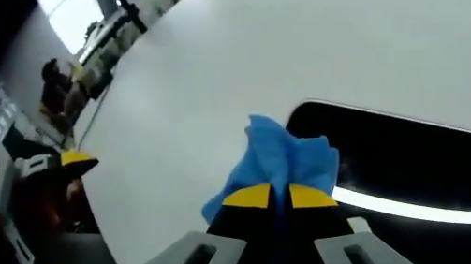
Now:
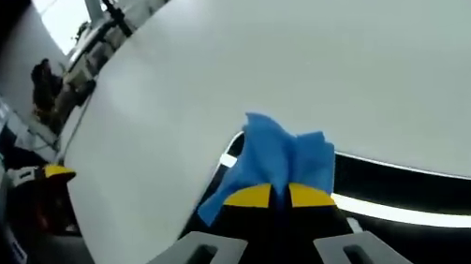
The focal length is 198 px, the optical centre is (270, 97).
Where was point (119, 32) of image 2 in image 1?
[132, 28]
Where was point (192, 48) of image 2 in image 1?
[224, 34]
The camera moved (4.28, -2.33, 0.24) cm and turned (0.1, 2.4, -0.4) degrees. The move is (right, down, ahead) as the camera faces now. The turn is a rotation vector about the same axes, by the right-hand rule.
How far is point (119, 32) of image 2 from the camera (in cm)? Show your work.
Match in image 1: (132, 28)
Lens distortion: too large to triangulate
Depth by eye ≈ 79.9 cm
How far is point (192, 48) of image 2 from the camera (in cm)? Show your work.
Match in image 1: (224, 34)
Lens distortion: too large to triangulate
Depth by eye ≈ 30.8 cm
